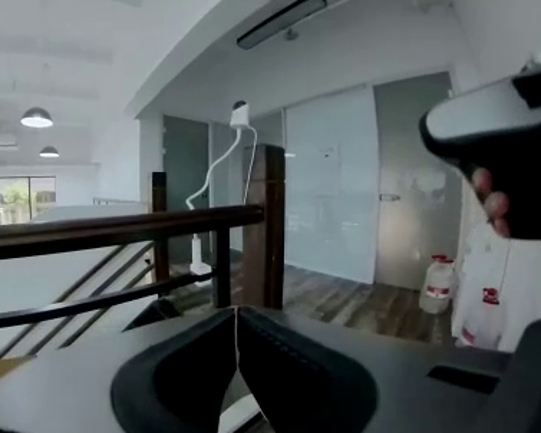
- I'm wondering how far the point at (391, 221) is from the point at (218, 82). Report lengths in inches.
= 132.8
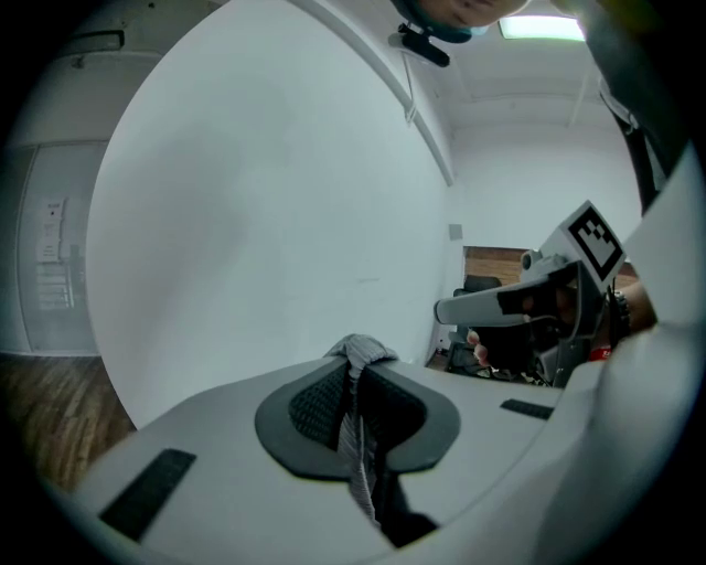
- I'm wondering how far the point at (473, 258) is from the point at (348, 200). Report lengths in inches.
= 80.9
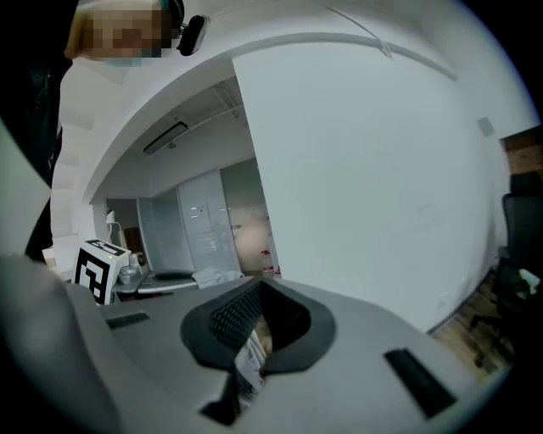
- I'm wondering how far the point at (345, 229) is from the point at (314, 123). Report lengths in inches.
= 16.1
